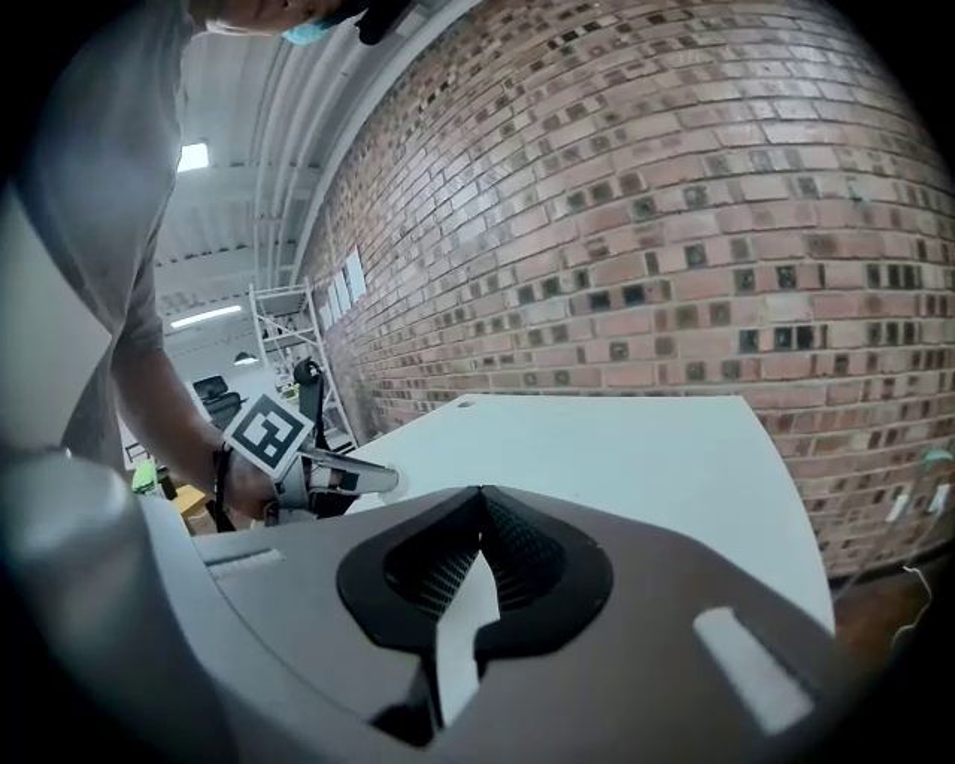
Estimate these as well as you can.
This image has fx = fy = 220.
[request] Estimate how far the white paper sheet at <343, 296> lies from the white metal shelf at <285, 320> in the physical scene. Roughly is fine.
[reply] Around 181 cm.
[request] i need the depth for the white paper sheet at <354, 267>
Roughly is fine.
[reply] Estimated at 119 cm.
